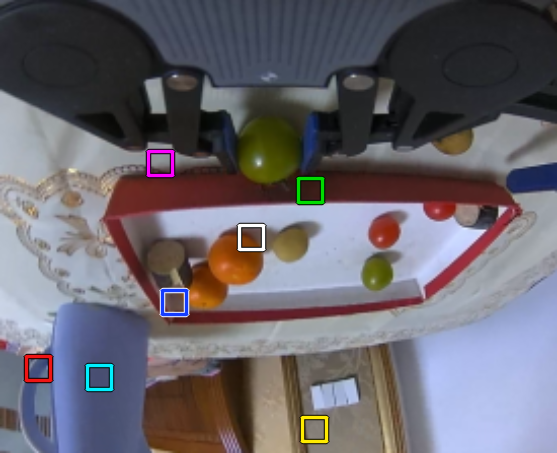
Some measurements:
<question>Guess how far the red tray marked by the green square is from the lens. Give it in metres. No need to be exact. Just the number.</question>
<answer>0.18</answer>
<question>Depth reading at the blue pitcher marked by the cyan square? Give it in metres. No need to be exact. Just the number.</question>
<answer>0.29</answer>
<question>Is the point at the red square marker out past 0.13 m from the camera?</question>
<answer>yes</answer>
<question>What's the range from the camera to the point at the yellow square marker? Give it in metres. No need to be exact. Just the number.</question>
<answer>0.89</answer>
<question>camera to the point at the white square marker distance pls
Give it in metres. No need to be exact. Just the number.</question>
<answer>0.25</answer>
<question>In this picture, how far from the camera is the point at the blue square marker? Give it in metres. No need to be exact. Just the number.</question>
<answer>0.31</answer>
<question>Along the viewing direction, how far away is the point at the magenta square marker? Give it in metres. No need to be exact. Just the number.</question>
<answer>0.17</answer>
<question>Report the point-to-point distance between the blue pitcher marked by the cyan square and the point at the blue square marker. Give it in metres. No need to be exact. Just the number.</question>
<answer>0.15</answer>
